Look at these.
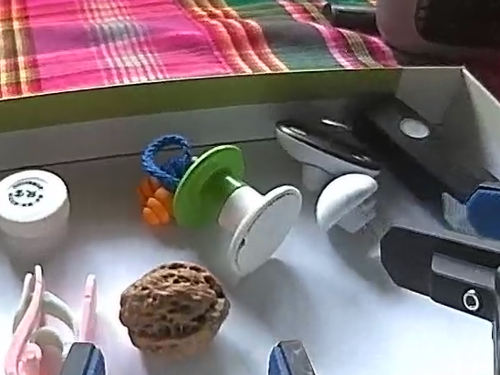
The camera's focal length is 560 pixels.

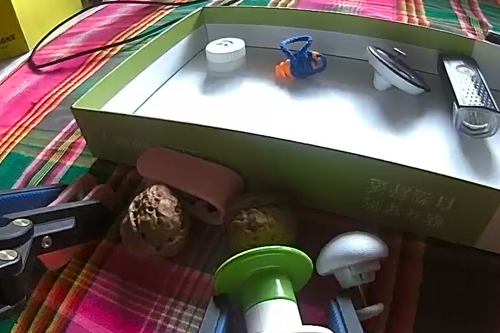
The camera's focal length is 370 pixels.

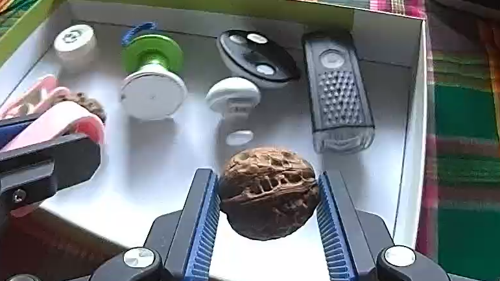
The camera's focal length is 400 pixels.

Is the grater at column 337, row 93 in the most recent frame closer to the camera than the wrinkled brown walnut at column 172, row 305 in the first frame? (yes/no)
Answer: No.
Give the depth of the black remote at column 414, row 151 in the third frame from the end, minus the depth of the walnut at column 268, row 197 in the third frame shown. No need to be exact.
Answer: 11 cm.
